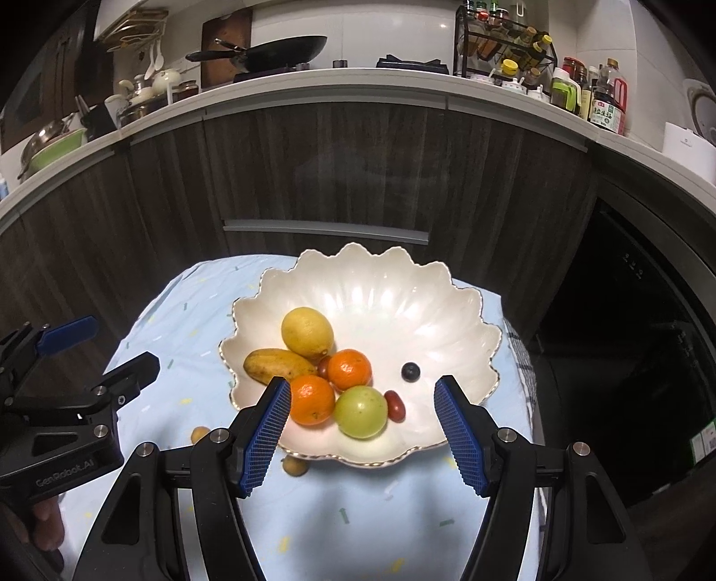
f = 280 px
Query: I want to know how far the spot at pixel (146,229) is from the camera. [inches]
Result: Approx. 29.6 in
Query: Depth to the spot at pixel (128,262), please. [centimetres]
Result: Approx. 69.6 cm
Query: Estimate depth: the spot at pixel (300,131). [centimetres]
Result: Approx. 51.7 cm
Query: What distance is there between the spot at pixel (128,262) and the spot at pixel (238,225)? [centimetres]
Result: Approx. 46.8 cm
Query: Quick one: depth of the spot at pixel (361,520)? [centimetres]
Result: Approx. 18.7 cm
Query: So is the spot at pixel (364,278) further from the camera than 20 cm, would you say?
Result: Yes
